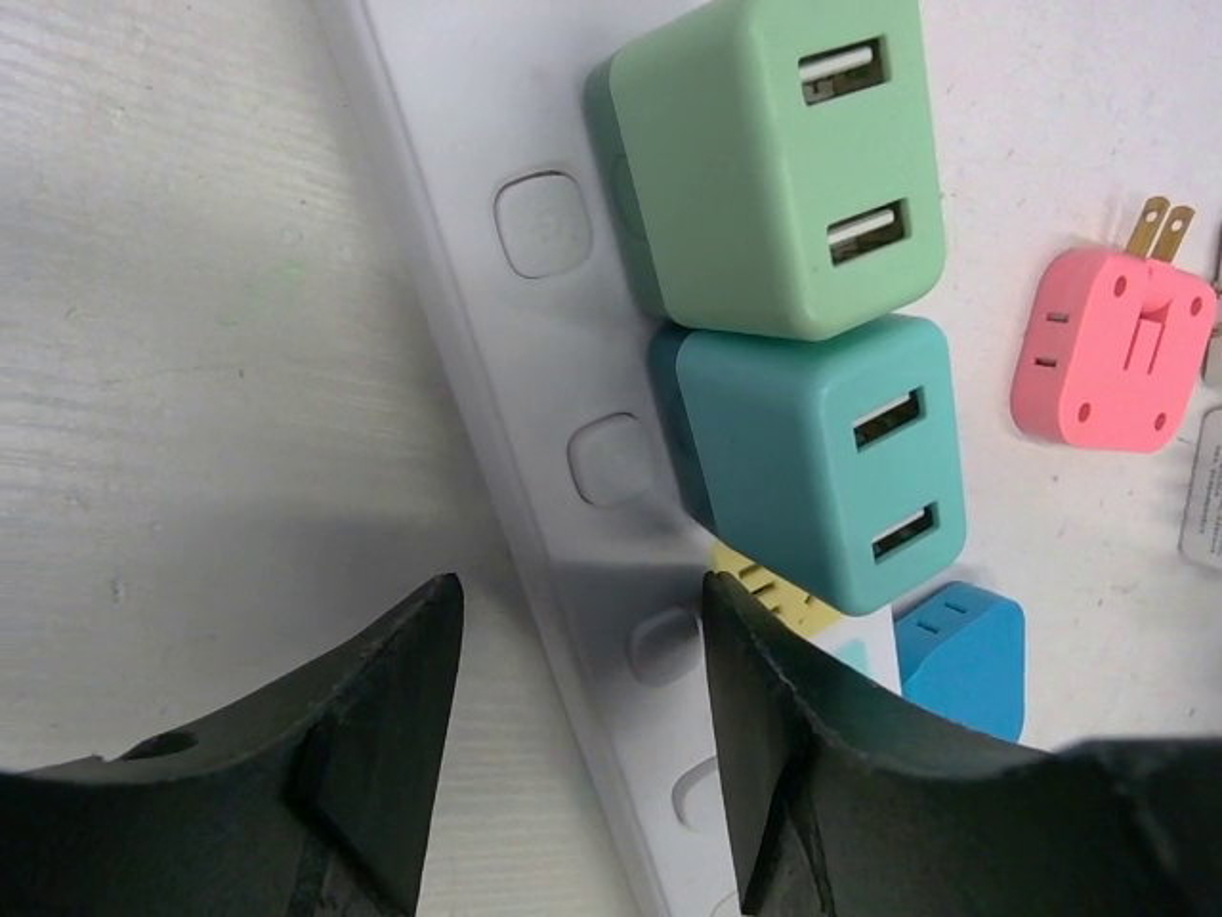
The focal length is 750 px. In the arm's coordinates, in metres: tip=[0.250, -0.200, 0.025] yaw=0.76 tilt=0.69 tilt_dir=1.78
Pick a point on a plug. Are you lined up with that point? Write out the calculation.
Plug: at (961, 640)
Where the gripper would land, going straight down: (582, 587)
Error right in the image ≈ 0.117 m
Error up in the image ≈ -0.041 m
Image right, in the arm's axes = (cos(yaw), sin(yaw)) = (cos(0.76), sin(0.76)) = (0.725, 0.689)
Image up, in the arm's axes = (-sin(yaw), cos(yaw)) = (-0.689, 0.725)
Move = error right × image right + error up × image up = 0.117 × (0.725, 0.689) + (-0.041) × (-0.689, 0.725) = (0.113, 0.051) m
Goal = tip + move = (0.250, -0.200) + (0.113, 0.051) = (0.363, -0.149) m
Length of the move = √(0.113² + 0.051²) = 0.124 m
Lined up (within 0.02 m)? 0.124 ≥ 0.02, so no
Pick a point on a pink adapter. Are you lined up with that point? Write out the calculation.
Pink adapter: at (1121, 323)
Where the gripper would land, going straight down: (582, 587)
Error right in the image ≈ 0.166 m
Error up in the image ≈ 0.047 m
Image right, in the arm's axes = (cos(yaw), sin(yaw)) = (cos(0.76), sin(0.76)) = (0.725, 0.689)
Image up, in the arm's axes = (-sin(yaw), cos(yaw)) = (-0.689, 0.725)
Move = error right × image right + error up × image up = 0.166 × (0.725, 0.689) + 0.047 × (-0.689, 0.725) = (0.088, 0.148) m
Goal = tip + move = (0.250, -0.200) + (0.088, 0.148) = (0.338, -0.052) m
Length of the move = √(0.088² + 0.148²) = 0.172 m
Lined up (within 0.02 m)? 0.172 ≥ 0.02, so no
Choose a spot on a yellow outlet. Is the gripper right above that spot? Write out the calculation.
Yellow outlet: at (808, 616)
Where the gripper would land, going straight down: (582, 587)
Error right in the image ≈ 0.048 m
Error up in the image ≈ -0.012 m
Image right, in the arm's axes = (cos(yaw), sin(yaw)) = (cos(0.76), sin(0.76)) = (0.725, 0.689)
Image up, in the arm's axes = (-sin(yaw), cos(yaw)) = (-0.689, 0.725)
Move = error right × image right + error up × image up = 0.048 × (0.725, 0.689) + (-0.012) × (-0.689, 0.725) = (0.043, 0.024) m
Goal = tip + move = (0.250, -0.200) + (0.043, 0.024) = (0.293, -0.176) m
Length of the move = √(0.043² + 0.024²) = 0.049 m
Lined up (within 0.02 m)? 0.049 ≥ 0.02, so no
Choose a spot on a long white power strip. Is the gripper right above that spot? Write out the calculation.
Long white power strip: at (464, 86)
Where the gripper would land, going straight down: (582, 587)
Error right in the image ≈ -0.022 m
Error up in the image ≈ 0.087 m
Image right, in the arm's axes = (cos(yaw), sin(yaw)) = (cos(0.76), sin(0.76)) = (0.725, 0.689)
Image up, in the arm's axes = (-sin(yaw), cos(yaw)) = (-0.689, 0.725)
Move = error right × image right + error up × image up = -0.022 × (0.725, 0.689) + 0.087 × (-0.689, 0.725) = (-0.076, 0.048) m
Goal = tip + move = (0.250, -0.200) + (-0.076, 0.048) = (0.174, -0.152) m
Length of the move = √((-0.076)² + 0.048²) = 0.090 m
Lined up (within 0.02 m)? 0.090 ≥ 0.02, so no
